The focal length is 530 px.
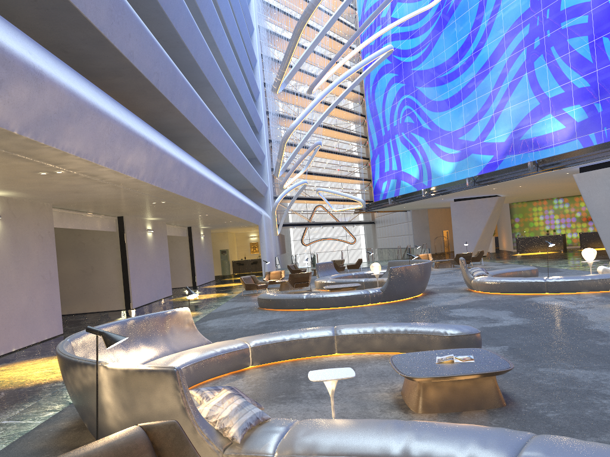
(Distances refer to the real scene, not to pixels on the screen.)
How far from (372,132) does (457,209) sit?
11397 millimetres

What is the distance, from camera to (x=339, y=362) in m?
7.82

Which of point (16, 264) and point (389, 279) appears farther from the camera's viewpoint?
point (389, 279)

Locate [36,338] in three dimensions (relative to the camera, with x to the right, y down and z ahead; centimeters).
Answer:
(-639, 220, 1255)

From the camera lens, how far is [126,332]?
23.0 feet

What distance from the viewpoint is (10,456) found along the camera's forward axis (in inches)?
198

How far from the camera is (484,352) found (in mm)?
5940

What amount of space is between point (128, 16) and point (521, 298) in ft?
35.9

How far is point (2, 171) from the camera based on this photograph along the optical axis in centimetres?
883

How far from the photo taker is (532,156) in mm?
26275

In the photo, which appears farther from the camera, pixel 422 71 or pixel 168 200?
pixel 422 71

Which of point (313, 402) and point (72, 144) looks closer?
point (313, 402)

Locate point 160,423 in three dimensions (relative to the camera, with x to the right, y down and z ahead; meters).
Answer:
(-0.89, 1.09, 3.24)

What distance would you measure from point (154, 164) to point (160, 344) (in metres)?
5.46

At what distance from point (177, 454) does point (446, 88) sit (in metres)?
33.4

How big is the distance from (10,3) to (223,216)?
1488 cm

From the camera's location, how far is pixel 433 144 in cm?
3512

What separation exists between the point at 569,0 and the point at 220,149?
54.7ft

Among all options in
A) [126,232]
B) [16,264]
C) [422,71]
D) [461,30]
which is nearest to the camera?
[16,264]

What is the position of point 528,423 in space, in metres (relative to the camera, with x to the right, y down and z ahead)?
(2.00, 1.59, 4.72)

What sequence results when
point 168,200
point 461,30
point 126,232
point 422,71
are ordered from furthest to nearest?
1. point 422,71
2. point 461,30
3. point 126,232
4. point 168,200

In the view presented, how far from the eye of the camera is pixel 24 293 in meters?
12.2

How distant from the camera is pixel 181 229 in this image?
95.5 ft
